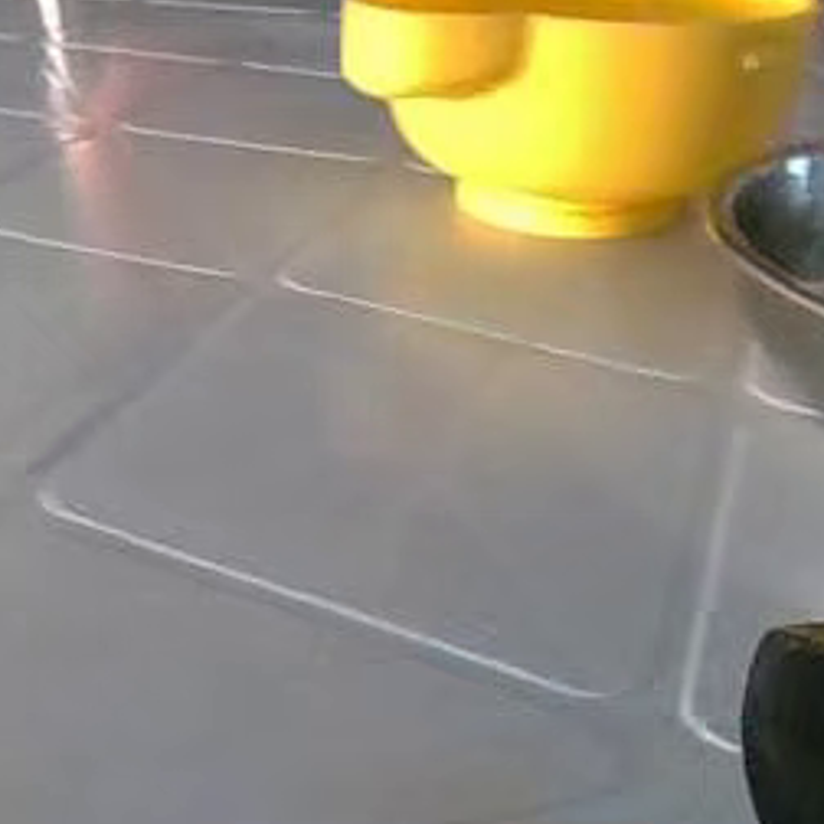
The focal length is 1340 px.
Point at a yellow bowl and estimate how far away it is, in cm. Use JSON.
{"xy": [586, 93], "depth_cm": 29.9}
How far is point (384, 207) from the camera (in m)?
0.359
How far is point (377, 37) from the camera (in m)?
0.302
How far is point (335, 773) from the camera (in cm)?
16.2
